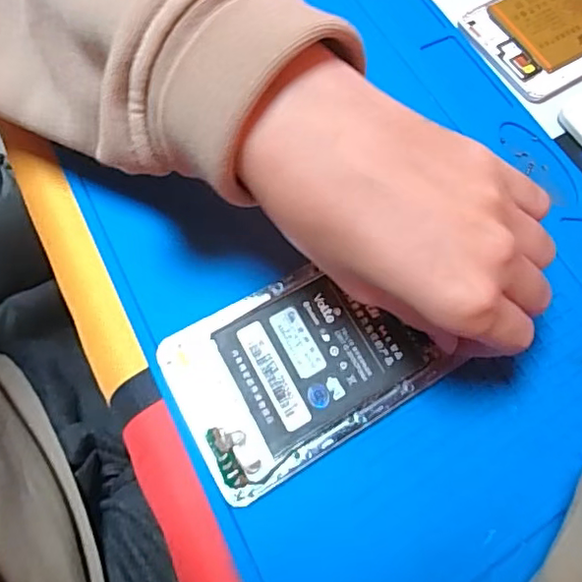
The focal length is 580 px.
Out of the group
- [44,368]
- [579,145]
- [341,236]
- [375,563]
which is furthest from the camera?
[44,368]

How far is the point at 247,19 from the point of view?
0.537ft

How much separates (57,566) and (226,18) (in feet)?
1.147

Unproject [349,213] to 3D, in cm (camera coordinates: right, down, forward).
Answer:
(1.8, -2.4, 17.4)

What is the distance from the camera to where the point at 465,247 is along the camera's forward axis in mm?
175

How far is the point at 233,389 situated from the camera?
0.243 metres

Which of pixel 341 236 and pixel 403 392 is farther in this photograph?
pixel 403 392

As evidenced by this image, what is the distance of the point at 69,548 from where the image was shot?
1.315 ft

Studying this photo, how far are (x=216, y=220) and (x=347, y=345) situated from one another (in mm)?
87

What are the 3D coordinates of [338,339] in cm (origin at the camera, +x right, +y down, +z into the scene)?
(2.1, 1.9, 25.1)

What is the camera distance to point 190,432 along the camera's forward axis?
238mm

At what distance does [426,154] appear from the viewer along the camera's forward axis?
0.179 meters

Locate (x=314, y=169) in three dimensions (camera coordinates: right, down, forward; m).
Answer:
(0.007, -0.037, 0.170)

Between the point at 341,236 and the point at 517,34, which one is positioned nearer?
the point at 341,236

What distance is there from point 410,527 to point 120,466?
296mm

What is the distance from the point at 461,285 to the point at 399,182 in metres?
0.037

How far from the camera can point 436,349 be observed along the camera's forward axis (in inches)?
9.75

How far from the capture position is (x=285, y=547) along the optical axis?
23.1 cm

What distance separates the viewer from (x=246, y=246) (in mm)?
273

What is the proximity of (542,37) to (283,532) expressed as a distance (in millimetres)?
291

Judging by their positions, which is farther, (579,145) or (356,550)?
(579,145)

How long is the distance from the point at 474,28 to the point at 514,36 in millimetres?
24

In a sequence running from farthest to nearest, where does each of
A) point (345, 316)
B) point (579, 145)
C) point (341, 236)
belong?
1. point (579, 145)
2. point (345, 316)
3. point (341, 236)
